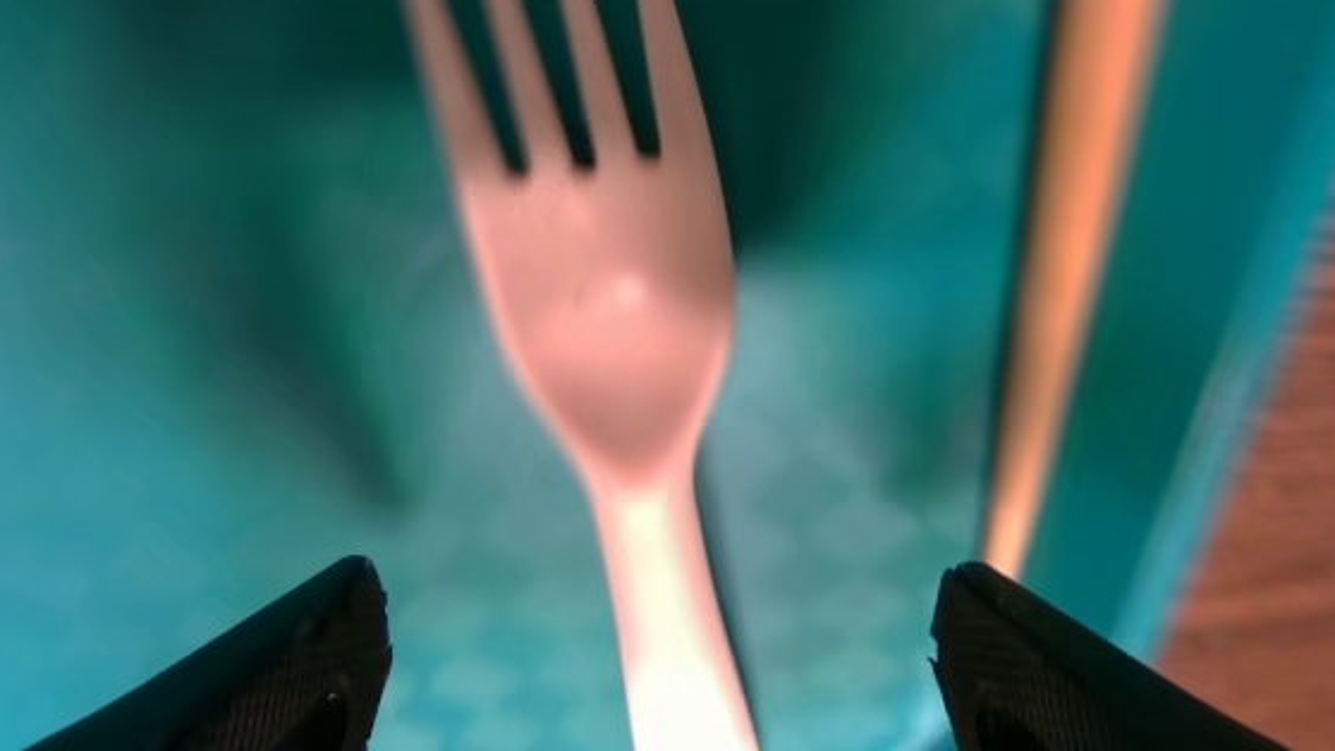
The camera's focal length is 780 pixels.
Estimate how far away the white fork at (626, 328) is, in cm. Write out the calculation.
Actual size ≈ 2.6 cm
Opposite edges: (508, 360), (732, 300)
Size in the image = sqrt((732 - 508)^2 + (360 - 300)^2) = 232 px
Depth = focal length * actual size / size in the image = 780 * 2.6 / 232 = 8.7 cm
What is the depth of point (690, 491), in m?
0.101
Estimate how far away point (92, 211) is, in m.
0.078
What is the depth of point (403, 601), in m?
0.114
